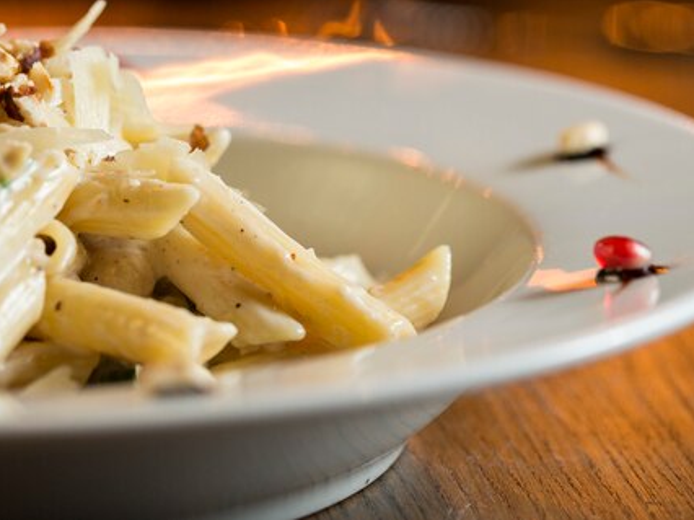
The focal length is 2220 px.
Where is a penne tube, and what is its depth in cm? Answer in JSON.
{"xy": [284, 266], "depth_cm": 37.9}
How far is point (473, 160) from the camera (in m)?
0.48
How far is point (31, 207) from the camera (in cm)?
35.9
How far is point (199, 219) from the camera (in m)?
0.38
